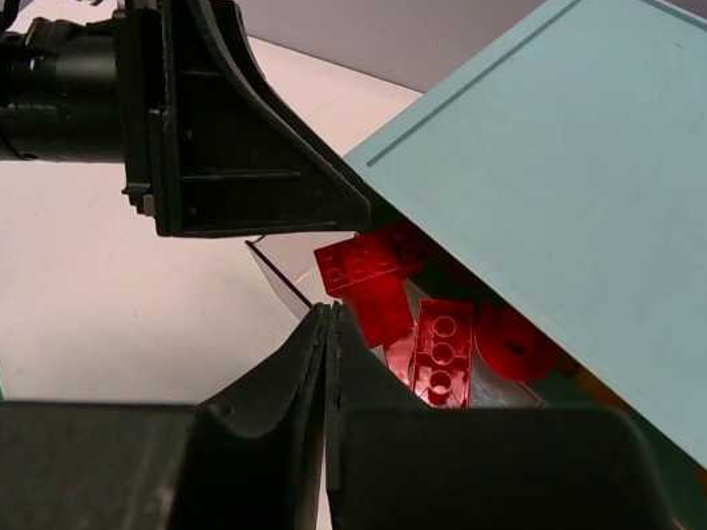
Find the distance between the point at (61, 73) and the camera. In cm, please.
21
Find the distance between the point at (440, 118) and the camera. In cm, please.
30
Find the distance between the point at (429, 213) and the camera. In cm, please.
27
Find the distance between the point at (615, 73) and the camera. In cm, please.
31
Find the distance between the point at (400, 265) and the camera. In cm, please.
32
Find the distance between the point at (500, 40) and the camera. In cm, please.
33
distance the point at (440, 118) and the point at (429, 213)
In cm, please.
7
